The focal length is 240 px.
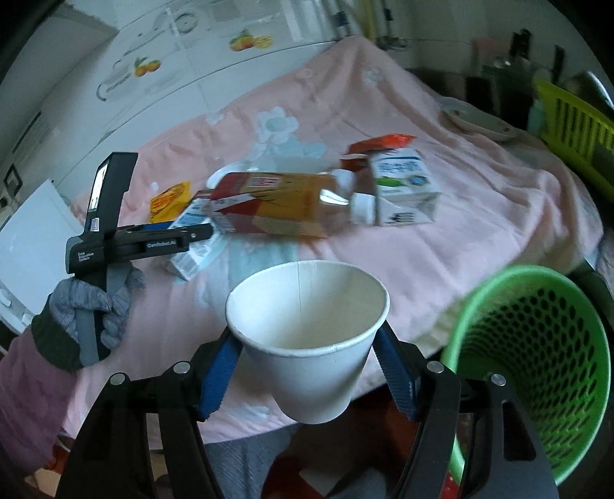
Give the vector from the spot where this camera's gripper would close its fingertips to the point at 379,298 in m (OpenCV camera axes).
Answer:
(0.035, -0.018, -0.018)

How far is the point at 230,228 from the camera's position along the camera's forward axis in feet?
0.911

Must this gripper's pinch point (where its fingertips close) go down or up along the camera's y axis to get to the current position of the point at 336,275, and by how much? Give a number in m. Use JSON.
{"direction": "up", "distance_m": 0.029}

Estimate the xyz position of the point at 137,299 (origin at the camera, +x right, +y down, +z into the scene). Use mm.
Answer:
(-234, 53, 263)

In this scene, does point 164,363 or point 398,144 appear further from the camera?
point 398,144

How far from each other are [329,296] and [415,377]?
3.02 inches

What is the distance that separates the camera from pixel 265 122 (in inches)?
18.16

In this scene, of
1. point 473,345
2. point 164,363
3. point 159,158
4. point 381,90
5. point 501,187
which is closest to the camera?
point 164,363

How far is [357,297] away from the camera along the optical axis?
0.418ft

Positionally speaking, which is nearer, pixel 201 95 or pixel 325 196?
pixel 325 196

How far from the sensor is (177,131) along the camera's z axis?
16.44 inches

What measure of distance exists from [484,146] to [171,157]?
64.2 cm

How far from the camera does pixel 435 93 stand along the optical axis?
0.444m

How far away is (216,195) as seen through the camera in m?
0.250

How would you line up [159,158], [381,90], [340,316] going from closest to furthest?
[340,316], [381,90], [159,158]

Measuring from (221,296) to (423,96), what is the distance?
0.551 meters

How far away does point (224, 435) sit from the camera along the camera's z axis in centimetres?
18.1

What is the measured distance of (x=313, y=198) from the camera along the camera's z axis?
207mm

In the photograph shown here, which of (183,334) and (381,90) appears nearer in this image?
(183,334)

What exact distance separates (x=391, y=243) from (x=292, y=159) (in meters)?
0.277

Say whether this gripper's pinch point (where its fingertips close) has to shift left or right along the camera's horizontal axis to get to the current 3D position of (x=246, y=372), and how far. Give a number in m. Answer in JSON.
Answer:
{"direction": "left", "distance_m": 0.051}

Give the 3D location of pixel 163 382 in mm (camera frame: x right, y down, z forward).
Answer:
(-49, 42, 62)

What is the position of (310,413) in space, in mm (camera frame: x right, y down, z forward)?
(2, 85, 113)

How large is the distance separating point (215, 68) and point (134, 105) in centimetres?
20.6

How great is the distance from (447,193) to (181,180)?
531mm

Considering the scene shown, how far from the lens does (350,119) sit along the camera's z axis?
0.432 metres

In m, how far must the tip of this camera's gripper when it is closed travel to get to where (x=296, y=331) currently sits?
0.014
